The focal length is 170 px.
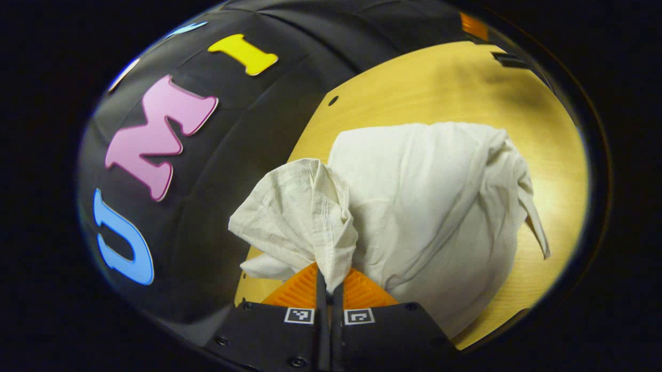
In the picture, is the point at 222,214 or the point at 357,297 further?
the point at 222,214

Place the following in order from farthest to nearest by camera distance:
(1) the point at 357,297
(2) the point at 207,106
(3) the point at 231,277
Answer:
(3) the point at 231,277 → (2) the point at 207,106 → (1) the point at 357,297

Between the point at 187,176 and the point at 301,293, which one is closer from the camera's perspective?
the point at 301,293

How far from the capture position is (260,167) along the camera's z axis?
1.428 feet

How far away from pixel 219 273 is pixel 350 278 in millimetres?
563

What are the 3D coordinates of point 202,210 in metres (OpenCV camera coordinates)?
(-0.349, 0.074, 0.364)

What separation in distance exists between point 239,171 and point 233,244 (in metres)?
0.25

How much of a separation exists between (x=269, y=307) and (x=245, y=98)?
0.50m

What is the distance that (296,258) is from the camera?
13.0 cm

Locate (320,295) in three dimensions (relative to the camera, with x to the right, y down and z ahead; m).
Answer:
(-0.006, 0.068, 0.075)

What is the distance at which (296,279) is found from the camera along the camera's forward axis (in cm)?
9.1

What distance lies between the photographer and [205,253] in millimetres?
380

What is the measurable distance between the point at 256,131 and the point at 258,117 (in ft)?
0.14

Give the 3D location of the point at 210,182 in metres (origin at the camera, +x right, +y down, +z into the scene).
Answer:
(-0.312, -0.012, 0.361)

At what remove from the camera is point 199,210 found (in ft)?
1.18

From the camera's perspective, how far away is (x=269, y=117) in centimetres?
41.7

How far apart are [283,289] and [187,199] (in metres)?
0.43

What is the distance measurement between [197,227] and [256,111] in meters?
0.40

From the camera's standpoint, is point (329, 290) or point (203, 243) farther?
point (203, 243)

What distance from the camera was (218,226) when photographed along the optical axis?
0.40 m

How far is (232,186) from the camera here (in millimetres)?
400

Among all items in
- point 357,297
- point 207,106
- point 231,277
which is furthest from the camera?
point 231,277

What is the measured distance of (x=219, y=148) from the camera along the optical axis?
1.170ft
